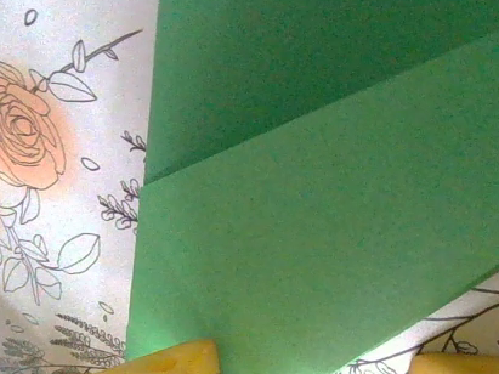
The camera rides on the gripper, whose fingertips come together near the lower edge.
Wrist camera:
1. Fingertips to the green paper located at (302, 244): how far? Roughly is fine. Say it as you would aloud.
Three centimetres
